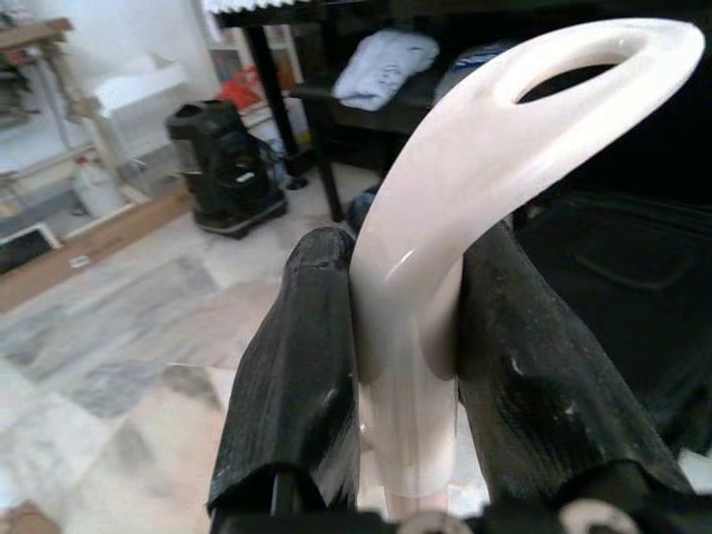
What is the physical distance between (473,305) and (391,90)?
3.179ft

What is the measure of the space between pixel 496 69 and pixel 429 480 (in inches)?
3.52

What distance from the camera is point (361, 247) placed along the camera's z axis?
0.073 m

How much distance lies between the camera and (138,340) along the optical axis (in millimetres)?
1189

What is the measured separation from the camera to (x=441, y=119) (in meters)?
0.069

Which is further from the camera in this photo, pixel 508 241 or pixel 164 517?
pixel 164 517

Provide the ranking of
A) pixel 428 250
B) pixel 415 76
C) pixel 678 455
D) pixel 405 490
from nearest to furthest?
pixel 428 250
pixel 405 490
pixel 678 455
pixel 415 76

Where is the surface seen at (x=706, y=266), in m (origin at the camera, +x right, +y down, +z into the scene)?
(0.606, 0.011, 0.770)

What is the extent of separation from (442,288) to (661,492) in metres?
0.042

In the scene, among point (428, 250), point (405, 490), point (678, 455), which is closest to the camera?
point (428, 250)

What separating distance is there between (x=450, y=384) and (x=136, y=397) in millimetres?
1122

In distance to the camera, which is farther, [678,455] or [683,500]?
[678,455]

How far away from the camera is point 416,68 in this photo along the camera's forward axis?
3.292ft

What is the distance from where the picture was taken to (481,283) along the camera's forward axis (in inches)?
2.68

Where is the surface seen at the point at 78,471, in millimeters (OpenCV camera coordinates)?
(-563, 429, 912)

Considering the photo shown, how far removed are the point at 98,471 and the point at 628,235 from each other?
1.136 meters

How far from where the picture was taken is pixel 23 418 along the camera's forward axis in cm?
104.7

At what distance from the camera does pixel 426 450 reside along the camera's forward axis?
0.318 ft

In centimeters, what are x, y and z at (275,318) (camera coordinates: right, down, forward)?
(-1.1, 0.8, 6.5)

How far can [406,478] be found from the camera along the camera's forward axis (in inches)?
4.08

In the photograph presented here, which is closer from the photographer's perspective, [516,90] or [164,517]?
[516,90]

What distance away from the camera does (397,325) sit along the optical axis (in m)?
0.070
